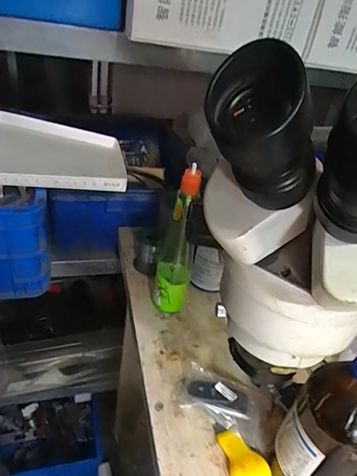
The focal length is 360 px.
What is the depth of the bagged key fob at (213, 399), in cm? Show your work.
Edges: (185, 382), (252, 415)
True span ≈ 8.3 cm
Span in pixels = √((252 − 185)² + (415 − 382)²) = 75 px
Distance from the camera = focal length × true span ÷ span in pixels = 360 × 8.3 ÷ 75 = 39.8 cm
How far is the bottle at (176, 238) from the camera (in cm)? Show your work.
Edges: (192, 164), (167, 314)
True span ≈ 19.7 cm
Span in pixels = √((192 − 167)² + (314 − 164)²) = 152 px
Distance from the camera = focal length × true span ÷ span in pixels = 360 × 19.7 ÷ 152 = 46.7 cm
